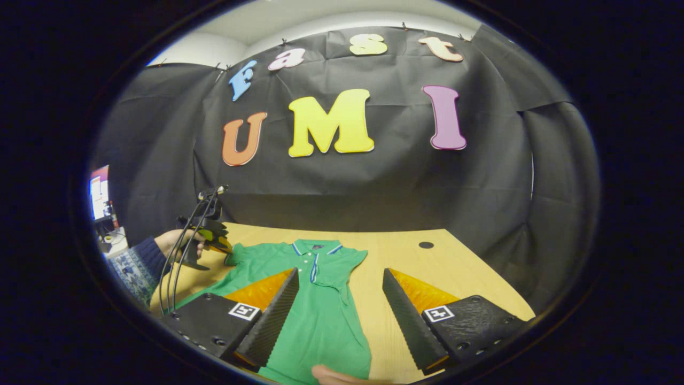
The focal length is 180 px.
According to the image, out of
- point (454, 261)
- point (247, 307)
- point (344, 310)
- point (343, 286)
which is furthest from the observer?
point (454, 261)

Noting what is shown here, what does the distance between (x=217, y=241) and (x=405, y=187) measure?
0.648 m

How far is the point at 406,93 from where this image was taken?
537 mm

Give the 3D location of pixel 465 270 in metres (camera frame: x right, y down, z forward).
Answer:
(0.331, 0.226, 0.333)

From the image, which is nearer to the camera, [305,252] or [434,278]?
[434,278]

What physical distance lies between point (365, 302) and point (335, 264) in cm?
16.4

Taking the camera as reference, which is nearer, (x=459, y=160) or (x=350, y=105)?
(x=459, y=160)

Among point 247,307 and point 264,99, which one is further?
point 264,99

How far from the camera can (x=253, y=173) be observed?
0.709 metres

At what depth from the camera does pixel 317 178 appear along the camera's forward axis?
2.148 feet

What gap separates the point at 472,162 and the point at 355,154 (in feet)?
1.544

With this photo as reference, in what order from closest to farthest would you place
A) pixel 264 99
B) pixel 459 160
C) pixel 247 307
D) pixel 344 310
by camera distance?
1. pixel 247 307
2. pixel 344 310
3. pixel 459 160
4. pixel 264 99

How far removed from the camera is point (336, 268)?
0.417 meters

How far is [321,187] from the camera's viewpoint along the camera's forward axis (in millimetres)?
657

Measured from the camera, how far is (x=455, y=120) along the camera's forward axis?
18.91 inches

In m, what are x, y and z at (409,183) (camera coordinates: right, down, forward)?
(0.242, -0.060, 0.595)

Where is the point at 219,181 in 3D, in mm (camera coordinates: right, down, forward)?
(-684, -102, 750)

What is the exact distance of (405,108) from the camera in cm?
54.5

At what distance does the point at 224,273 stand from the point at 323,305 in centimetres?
31.2

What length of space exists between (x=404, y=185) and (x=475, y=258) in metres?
0.390

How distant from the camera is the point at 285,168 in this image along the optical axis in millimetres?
678

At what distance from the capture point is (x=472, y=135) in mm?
482

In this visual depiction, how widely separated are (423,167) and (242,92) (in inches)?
43.36
